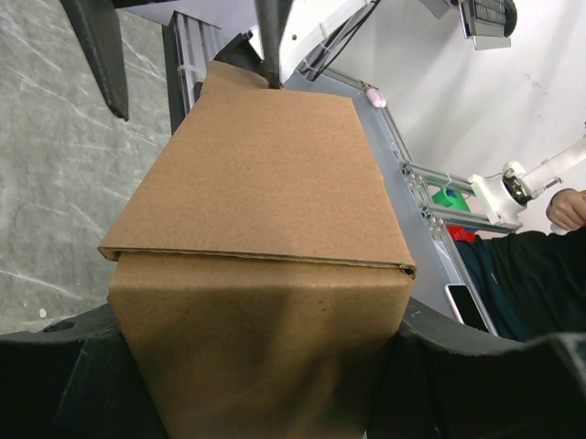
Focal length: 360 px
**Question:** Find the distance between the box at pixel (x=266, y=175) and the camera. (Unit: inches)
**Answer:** Roughly 3.5 inches from the viewpoint.

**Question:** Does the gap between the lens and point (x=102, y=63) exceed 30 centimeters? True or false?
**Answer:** false

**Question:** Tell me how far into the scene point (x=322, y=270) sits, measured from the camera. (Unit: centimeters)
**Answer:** About 6.7 centimeters from the camera.

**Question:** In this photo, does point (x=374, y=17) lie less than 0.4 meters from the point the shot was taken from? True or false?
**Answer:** false

